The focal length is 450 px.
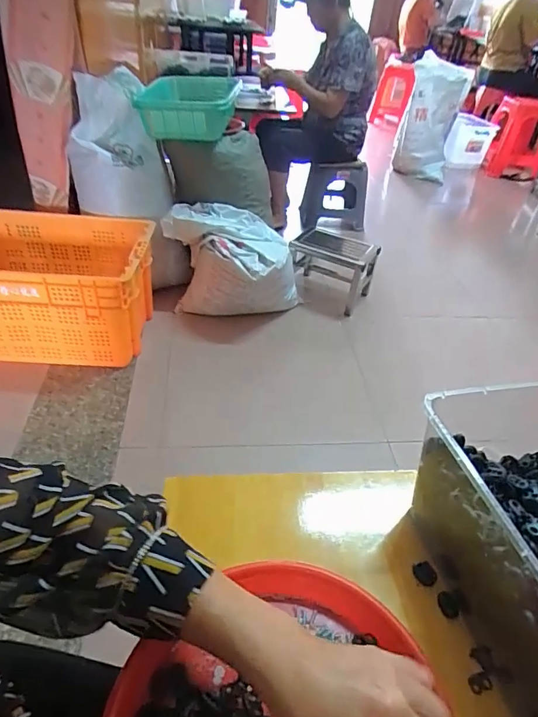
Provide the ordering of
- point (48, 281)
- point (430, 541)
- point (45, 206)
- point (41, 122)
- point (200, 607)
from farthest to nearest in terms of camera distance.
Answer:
point (45, 206)
point (41, 122)
point (48, 281)
point (430, 541)
point (200, 607)

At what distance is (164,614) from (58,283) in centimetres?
106.7

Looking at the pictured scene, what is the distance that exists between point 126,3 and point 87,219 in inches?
26.37

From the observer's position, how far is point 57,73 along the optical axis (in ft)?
4.364

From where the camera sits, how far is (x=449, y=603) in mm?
402

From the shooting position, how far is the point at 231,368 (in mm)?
1649

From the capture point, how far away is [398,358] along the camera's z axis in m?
1.523

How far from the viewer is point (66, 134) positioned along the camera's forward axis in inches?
54.04

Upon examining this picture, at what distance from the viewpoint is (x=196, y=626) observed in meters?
0.290

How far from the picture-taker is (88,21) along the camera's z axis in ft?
4.977

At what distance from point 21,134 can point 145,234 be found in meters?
0.509

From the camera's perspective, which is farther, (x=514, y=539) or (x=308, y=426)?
(x=308, y=426)

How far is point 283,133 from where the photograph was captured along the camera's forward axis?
2149mm

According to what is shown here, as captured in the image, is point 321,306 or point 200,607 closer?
point 200,607

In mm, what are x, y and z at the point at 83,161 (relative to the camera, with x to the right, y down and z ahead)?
(-590, -627, 1422)

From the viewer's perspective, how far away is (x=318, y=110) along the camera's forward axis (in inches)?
81.25

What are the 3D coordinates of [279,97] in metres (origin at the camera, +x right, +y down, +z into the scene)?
(0.045, -1.158, 1.989)

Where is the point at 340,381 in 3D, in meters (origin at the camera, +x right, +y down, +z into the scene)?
(0.252, 0.080, 1.588)

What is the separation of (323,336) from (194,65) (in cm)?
121.3

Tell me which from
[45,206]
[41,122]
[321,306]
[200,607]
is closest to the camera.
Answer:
[200,607]

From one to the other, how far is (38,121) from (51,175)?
0.163m

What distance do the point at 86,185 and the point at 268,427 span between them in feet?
3.384

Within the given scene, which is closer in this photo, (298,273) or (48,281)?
(48,281)
